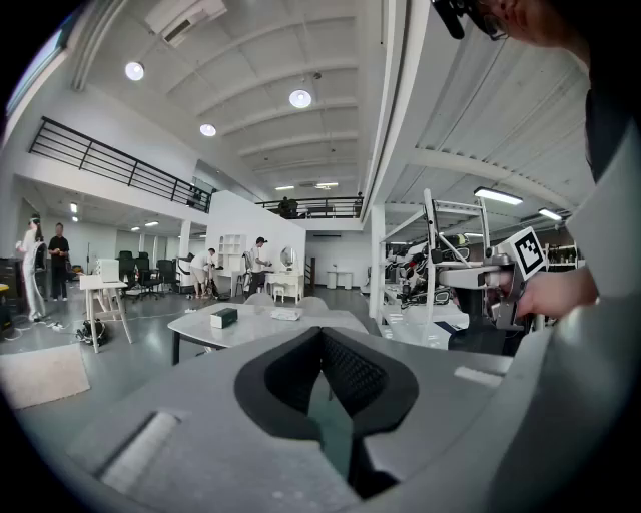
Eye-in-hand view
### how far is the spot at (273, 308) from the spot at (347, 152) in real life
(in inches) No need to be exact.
around 286 in

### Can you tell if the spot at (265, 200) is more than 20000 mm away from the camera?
no

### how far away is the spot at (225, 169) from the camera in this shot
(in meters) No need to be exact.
around 5.73 m

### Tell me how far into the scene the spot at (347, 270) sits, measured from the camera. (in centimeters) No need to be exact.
around 630 cm

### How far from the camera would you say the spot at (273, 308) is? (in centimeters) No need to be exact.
around 122 cm

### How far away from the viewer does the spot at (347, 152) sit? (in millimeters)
around 6155 mm

